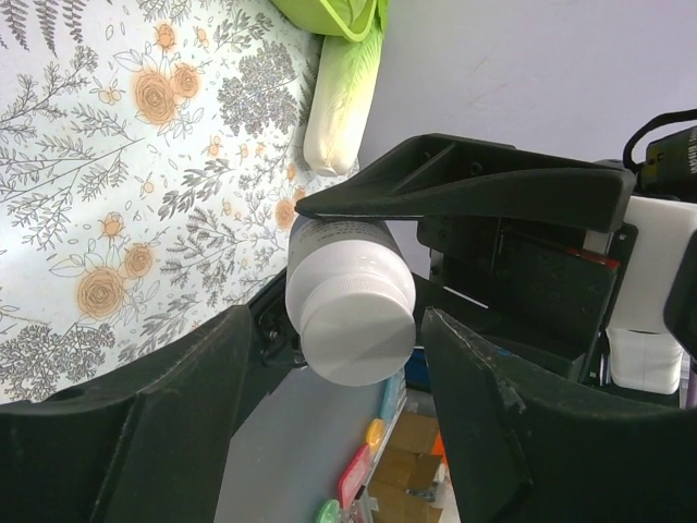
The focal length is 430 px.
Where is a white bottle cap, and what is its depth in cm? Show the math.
Location: (356, 320)
Opposite edges: (300, 329), (415, 329)
Size in the image = 415 − 300 = 115 px
Real size ≈ 3.9 cm
Distance = focal length × real size ÷ size in the image = 430 × 3.9 ÷ 115 = 14.6 cm
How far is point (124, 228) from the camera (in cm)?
35.2
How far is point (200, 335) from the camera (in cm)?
11.1
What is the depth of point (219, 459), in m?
0.115
